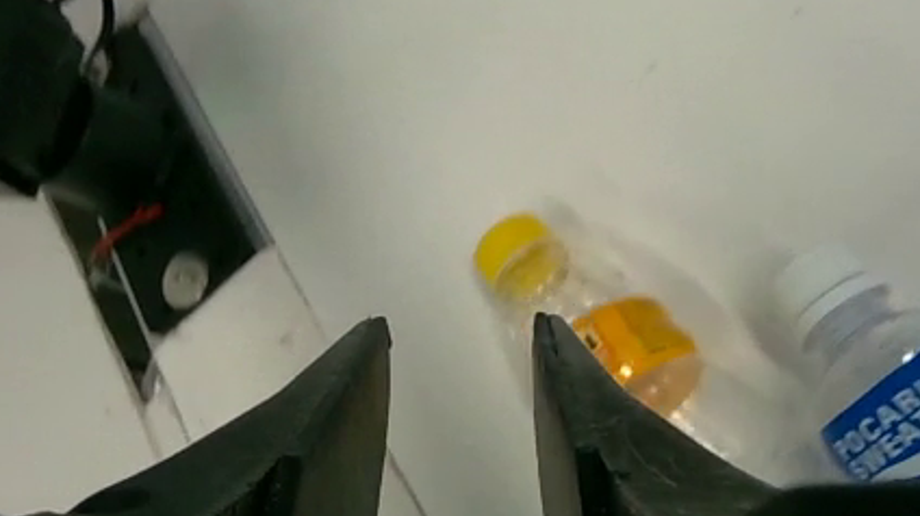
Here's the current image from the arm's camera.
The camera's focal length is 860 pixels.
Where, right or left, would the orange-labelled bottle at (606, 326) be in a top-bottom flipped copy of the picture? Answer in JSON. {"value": "right"}
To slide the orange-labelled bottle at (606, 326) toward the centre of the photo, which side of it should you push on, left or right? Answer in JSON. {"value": "right"}
